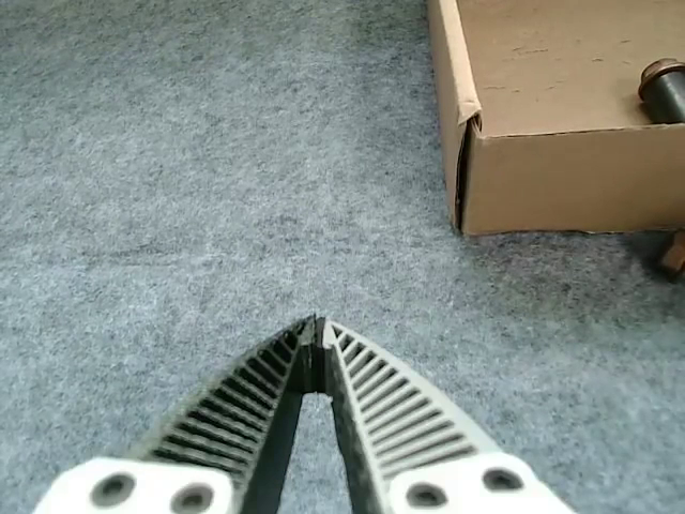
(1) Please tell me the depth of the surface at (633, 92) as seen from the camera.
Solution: 218 millimeters
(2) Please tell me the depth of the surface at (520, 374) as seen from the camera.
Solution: 167 millimeters
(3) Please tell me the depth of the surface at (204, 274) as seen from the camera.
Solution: 208 millimeters
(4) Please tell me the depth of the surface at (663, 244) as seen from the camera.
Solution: 182 millimeters
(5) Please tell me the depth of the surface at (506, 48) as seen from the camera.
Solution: 245 millimeters
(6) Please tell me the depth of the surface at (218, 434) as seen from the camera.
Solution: 87 millimeters
